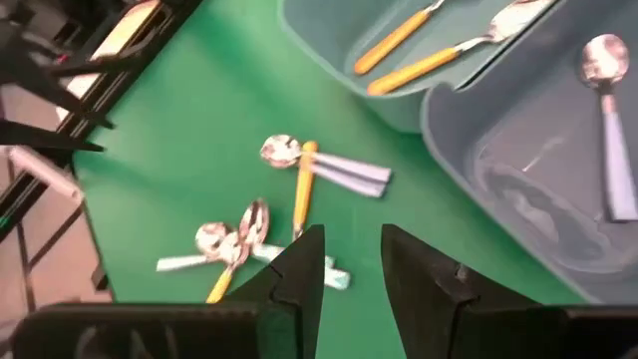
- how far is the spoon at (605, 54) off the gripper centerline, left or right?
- 221 mm to the right, more or less.
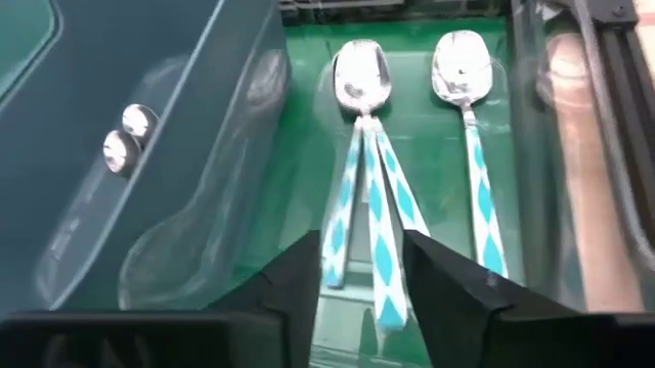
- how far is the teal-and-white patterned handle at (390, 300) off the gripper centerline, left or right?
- 21 mm to the right, more or less.
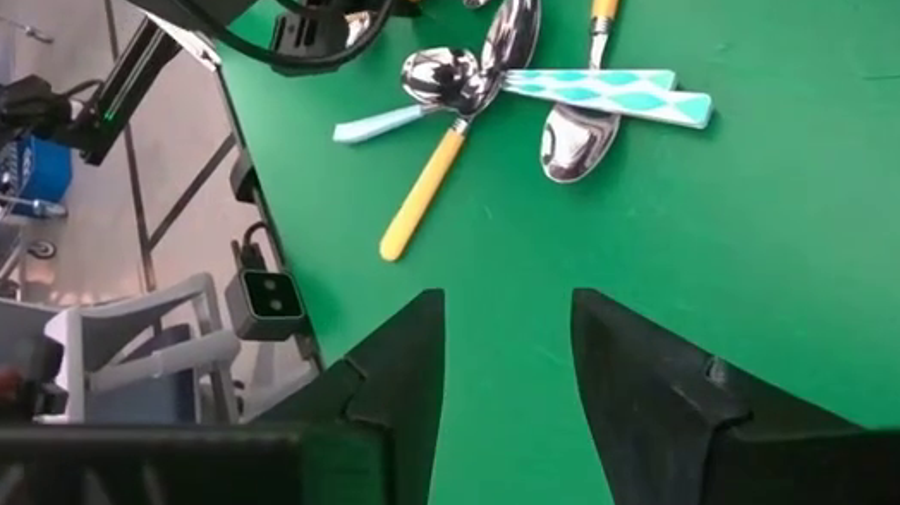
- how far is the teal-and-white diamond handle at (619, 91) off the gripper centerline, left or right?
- 72 mm to the right, more or less.
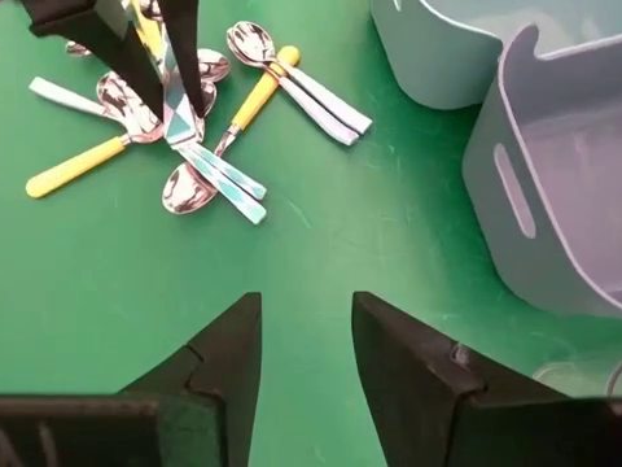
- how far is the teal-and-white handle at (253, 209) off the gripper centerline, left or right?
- 22 mm to the left, more or less.
